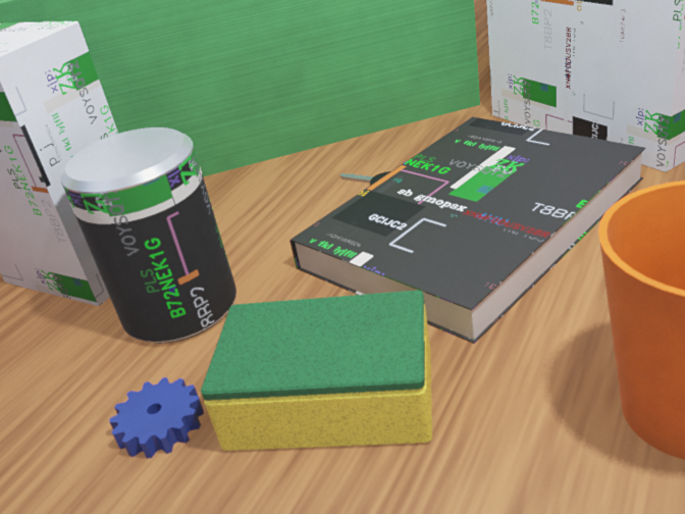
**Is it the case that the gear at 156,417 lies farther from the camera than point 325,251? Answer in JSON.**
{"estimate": false}

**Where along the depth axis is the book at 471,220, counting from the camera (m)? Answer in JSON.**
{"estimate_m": 0.438}

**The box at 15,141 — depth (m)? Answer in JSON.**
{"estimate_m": 0.409}

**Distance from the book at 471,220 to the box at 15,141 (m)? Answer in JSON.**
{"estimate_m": 0.273}

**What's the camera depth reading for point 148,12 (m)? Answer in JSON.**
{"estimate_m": 0.536}

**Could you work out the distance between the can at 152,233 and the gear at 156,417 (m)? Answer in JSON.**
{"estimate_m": 0.097}

